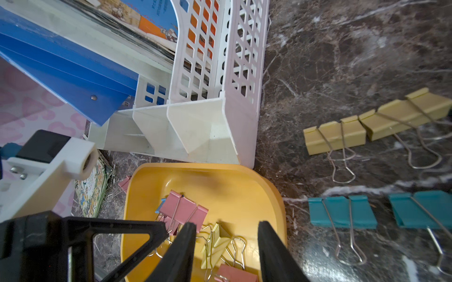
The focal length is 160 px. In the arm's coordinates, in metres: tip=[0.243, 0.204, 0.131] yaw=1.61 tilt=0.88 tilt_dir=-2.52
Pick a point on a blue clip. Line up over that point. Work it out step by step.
Blue clip: at (365, 221)
Where the gripper would land: (279, 207)
Gap right in the image ≈ 0.077 m
Gap up in the image ≈ -0.003 m
Image right, in the arm's axes = (cos(yaw), sin(yaw)) = (cos(1.61), sin(1.61)) = (-0.039, 0.999)
Image up, in the arm's axes = (-sin(yaw), cos(yaw)) = (-0.999, -0.039)
Move = gap right * image right + gap up * image up = 0.077 * (-0.039, 0.999) + (-0.003) * (-0.999, -0.039) = (0.000, 0.077) m
Goal = tip + move = (0.243, 0.204) + (0.000, 0.077) = (0.243, 0.281) m
Distance to move = sqrt(0.000^2 + 0.077^2) = 0.077 m
Lined up already (within 0.02 m)? 0.077 >= 0.02, so no
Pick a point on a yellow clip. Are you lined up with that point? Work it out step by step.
Yellow clip: at (317, 146)
Where the gripper would land: (279, 207)
Gap right in the image ≈ 0.048 m
Gap up in the image ≈ 0.062 m
Image right, in the arm's axes = (cos(yaw), sin(yaw)) = (cos(1.61), sin(1.61)) = (-0.039, 0.999)
Image up, in the arm's axes = (-sin(yaw), cos(yaw)) = (-0.999, -0.039)
Move = gap right * image right + gap up * image up = 0.048 * (-0.039, 0.999) + 0.062 * (-0.999, -0.039) = (-0.064, 0.046) m
Goal = tip + move = (0.243, 0.204) + (-0.064, 0.046) = (0.179, 0.250) m
Distance to move = sqrt((-0.064)^2 + 0.046^2) = 0.079 m
Lined up (within 0.02 m)? 0.079 >= 0.02, so no
